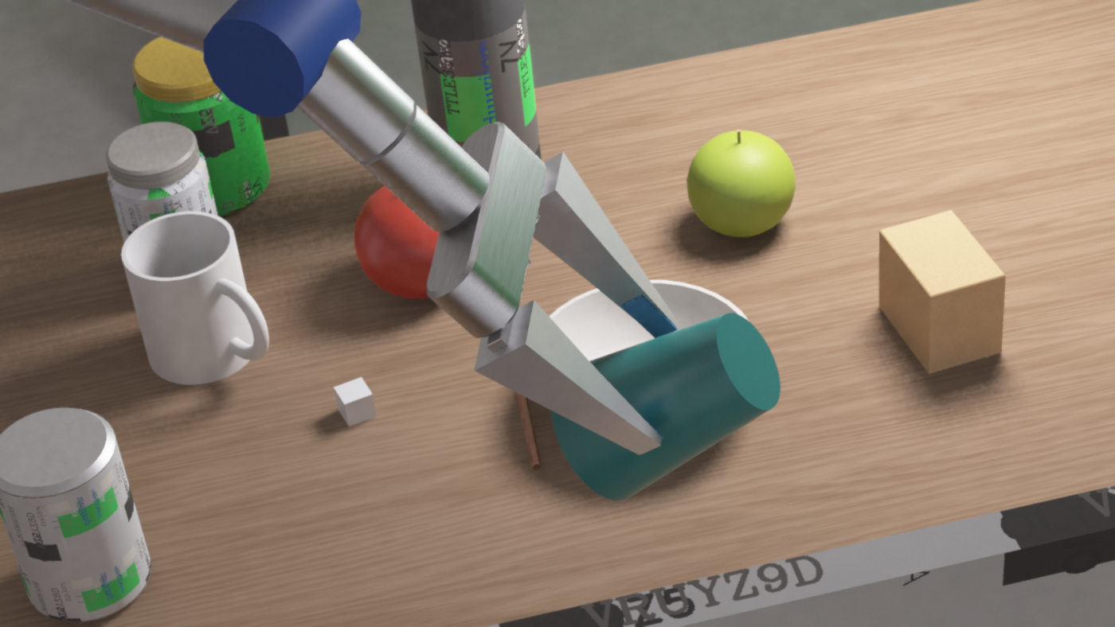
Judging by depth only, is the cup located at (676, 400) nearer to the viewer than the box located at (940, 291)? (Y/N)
Y

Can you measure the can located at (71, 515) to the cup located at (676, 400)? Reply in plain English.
It's about 0.4 meters.

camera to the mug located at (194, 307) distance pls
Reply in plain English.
I'd say 1.4 meters.

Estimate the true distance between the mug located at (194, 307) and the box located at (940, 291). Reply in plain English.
Estimated: 0.5 meters.

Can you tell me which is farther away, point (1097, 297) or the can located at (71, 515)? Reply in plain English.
Probably point (1097, 297).

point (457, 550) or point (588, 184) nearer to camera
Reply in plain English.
point (457, 550)

